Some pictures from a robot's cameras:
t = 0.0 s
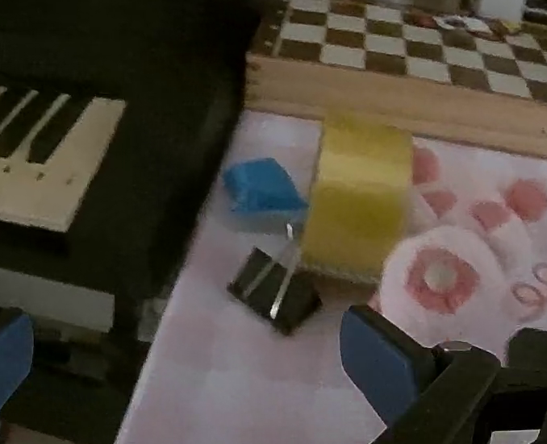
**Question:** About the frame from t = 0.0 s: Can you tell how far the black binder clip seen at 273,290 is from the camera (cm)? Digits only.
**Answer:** 29.2

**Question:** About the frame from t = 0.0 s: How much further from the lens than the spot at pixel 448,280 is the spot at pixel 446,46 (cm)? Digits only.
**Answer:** 19.6

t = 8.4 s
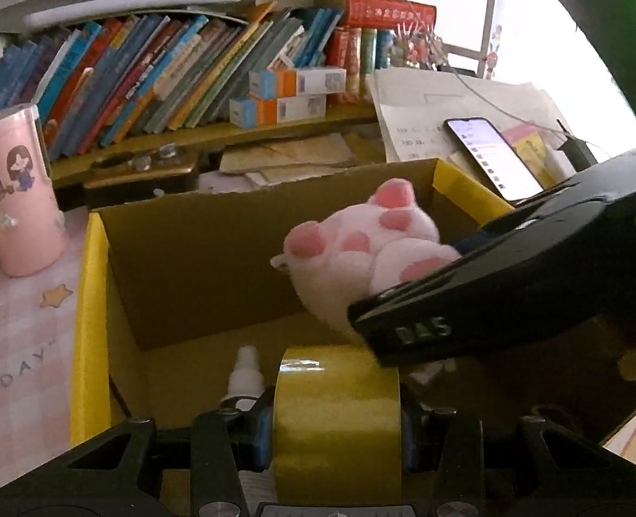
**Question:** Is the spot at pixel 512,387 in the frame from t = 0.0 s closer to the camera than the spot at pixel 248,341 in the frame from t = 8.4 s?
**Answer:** Yes.

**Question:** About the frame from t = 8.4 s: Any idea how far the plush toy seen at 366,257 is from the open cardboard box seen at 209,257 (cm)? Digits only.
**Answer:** 10.9

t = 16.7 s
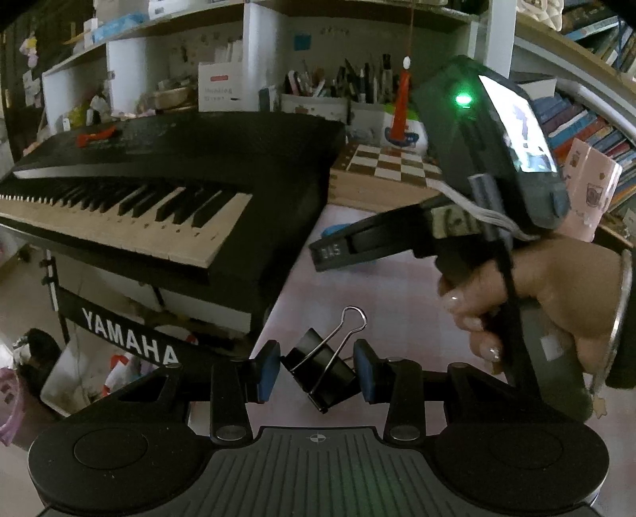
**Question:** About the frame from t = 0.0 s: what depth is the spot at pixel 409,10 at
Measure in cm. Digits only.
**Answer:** 48.8

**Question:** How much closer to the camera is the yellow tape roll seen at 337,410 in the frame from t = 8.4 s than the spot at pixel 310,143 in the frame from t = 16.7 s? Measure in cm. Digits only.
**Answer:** 25.8

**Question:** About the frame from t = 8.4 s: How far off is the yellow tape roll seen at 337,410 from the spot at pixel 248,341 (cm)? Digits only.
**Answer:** 18.1

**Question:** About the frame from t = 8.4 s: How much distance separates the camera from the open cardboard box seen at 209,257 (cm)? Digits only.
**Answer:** 25.0

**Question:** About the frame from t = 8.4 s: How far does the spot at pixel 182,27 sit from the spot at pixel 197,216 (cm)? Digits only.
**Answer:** 41.2

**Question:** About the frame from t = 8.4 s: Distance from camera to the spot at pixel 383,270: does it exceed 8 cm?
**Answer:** Yes.

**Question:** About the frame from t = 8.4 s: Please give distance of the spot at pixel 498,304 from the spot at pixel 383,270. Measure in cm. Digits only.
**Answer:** 9.6

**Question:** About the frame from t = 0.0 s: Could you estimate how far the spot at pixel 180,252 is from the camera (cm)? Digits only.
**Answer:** 33.5

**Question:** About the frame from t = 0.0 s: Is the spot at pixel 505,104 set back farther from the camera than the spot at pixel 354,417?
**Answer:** Yes.

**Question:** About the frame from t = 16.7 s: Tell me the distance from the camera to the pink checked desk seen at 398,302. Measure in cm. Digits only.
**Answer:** 23.5

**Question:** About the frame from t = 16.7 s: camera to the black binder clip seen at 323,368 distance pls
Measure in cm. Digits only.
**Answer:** 13.4

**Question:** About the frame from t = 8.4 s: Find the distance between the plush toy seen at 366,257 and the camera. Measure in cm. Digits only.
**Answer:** 19.0

